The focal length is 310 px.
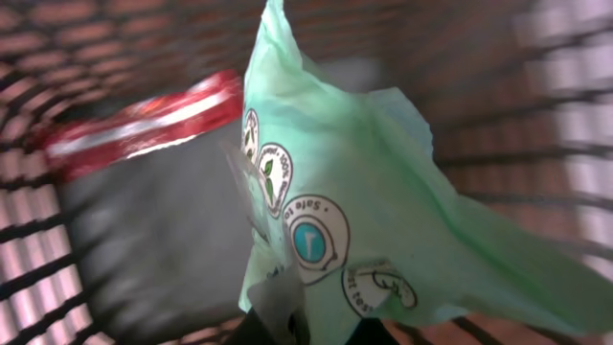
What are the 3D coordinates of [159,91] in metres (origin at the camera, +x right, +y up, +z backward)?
(-0.139, 0.076, -0.288)

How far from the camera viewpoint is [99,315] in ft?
0.917

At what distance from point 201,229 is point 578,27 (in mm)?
328

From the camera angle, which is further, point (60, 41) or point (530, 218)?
point (530, 218)

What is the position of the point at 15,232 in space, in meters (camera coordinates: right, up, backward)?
(-0.210, -0.042, -0.221)

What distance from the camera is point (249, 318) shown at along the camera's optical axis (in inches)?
2.48

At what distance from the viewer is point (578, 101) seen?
195 millimetres

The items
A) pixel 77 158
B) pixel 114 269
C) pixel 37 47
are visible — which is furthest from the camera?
pixel 114 269

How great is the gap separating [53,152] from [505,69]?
0.373m

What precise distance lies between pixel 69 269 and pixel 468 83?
1.247 ft

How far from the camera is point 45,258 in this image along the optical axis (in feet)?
0.790

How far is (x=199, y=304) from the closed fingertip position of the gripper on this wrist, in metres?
0.256

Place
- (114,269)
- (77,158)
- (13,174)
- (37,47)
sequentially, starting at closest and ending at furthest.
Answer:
(37,47) < (13,174) < (77,158) < (114,269)

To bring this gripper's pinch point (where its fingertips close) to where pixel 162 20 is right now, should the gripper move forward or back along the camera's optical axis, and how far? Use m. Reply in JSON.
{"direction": "forward", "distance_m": 0.095}

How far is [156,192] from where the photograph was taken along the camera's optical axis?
30.0 cm

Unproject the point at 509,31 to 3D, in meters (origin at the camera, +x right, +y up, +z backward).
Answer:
(0.144, 0.102, -0.222)

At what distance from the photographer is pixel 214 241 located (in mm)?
311

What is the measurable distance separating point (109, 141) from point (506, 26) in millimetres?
334

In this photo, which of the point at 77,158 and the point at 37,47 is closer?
the point at 37,47

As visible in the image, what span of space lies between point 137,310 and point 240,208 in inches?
5.36

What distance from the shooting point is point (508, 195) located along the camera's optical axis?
25.8cm

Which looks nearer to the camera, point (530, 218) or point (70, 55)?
point (70, 55)

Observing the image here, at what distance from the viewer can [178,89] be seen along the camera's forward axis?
11.38 inches

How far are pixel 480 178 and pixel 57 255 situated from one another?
1.216ft

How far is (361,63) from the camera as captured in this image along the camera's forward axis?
341 millimetres

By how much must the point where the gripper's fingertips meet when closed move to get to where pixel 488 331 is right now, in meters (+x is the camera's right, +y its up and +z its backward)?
(0.124, -0.075, -0.116)

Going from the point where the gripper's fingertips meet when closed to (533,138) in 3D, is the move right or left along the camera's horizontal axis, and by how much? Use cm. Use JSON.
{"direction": "right", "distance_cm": 16.7}
